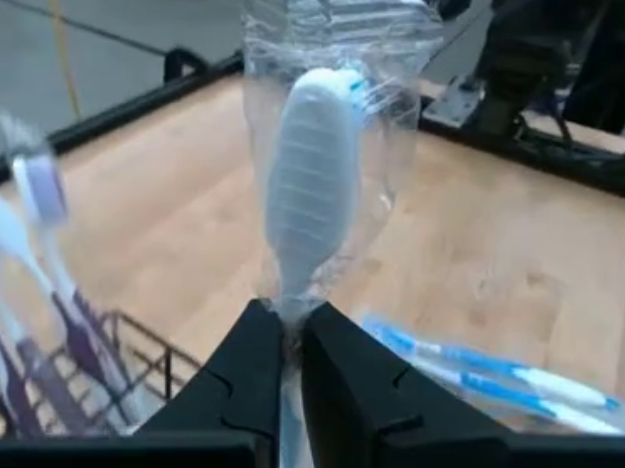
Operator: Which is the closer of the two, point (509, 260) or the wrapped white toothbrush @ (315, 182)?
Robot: The wrapped white toothbrush @ (315, 182) is in front.
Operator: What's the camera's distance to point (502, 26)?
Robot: It's about 31.0 centimeters away.
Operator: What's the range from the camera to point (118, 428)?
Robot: I'd say 24.7 centimeters.
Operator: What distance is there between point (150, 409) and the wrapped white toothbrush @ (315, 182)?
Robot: Approximately 21.4 centimeters.
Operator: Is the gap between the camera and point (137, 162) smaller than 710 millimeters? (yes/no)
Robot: Yes
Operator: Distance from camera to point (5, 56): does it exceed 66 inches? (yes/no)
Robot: Yes
